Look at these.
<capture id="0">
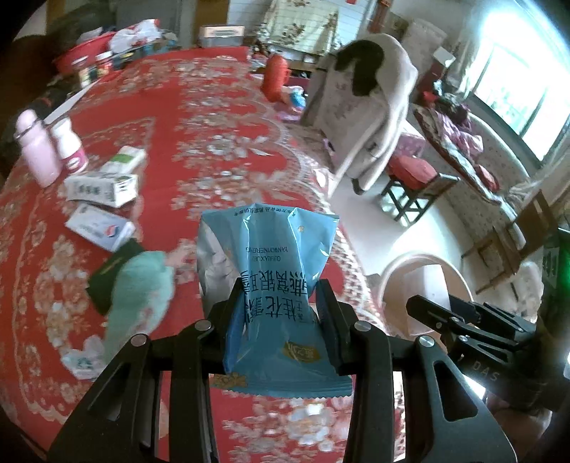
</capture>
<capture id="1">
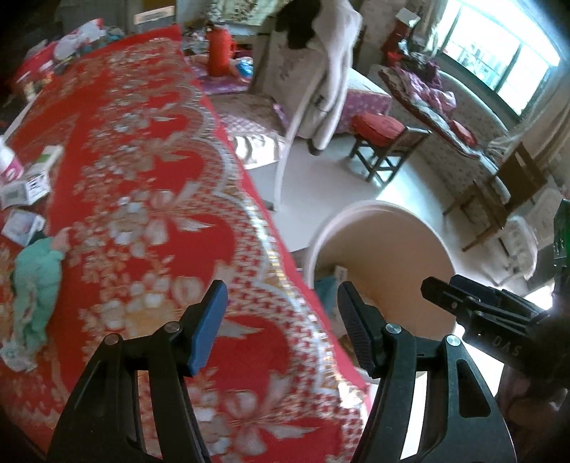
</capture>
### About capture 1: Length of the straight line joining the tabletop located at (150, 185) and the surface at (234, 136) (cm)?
55.3

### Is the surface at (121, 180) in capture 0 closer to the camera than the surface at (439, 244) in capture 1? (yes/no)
Yes.

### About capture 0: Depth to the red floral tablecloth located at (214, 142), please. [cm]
35.0

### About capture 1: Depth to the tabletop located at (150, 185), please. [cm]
20.8

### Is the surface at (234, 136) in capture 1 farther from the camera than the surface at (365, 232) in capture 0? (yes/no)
No.

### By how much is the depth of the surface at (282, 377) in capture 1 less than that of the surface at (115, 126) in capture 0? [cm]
20.4

